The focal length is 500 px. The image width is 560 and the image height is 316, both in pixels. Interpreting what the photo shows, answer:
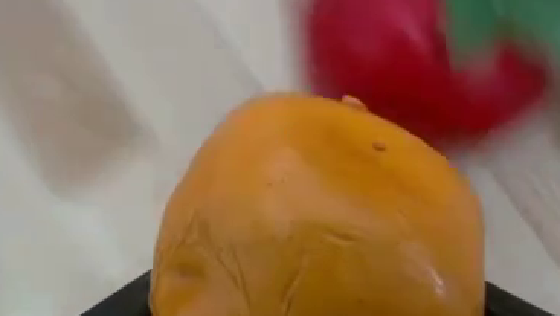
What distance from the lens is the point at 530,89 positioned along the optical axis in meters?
0.108

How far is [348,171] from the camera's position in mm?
80

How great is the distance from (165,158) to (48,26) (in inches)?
2.85

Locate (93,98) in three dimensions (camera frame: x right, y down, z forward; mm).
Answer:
(-72, -23, 192)

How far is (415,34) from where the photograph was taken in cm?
10.8

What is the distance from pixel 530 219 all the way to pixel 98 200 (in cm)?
15.3

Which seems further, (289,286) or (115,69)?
(115,69)

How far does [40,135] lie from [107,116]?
3.1 cm

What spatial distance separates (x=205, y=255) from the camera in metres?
0.078

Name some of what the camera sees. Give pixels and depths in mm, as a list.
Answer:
- red strawberry [426, 34]: 107 mm

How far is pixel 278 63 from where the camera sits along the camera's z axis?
17.6cm

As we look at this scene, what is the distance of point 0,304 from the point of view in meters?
0.199

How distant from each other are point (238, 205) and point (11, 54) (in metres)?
0.167

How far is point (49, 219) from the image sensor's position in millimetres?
195

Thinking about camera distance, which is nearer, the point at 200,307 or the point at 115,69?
the point at 200,307

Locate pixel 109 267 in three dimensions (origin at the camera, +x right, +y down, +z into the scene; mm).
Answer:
(-67, 43, 188)

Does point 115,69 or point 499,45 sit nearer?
point 499,45

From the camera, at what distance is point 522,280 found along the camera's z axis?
0.517 feet
